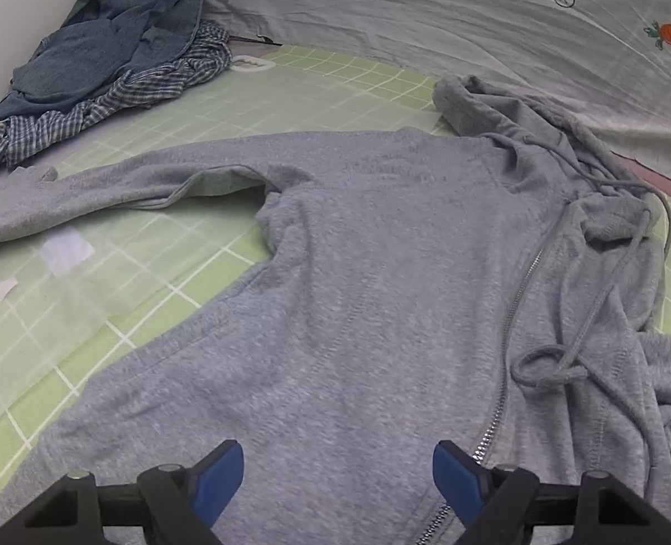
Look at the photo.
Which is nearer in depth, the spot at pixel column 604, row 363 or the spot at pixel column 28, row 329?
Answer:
The closer one is the spot at pixel column 604, row 363.
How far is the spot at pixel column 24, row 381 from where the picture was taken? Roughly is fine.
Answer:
The camera is 8 inches from the spot at pixel column 24, row 381.
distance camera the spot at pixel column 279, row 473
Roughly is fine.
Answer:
Estimated at 7 inches.
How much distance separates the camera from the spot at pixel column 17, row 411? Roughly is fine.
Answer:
It's roughly 8 inches from the lens.
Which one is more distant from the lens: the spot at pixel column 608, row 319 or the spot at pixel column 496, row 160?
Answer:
My answer is the spot at pixel column 496, row 160.
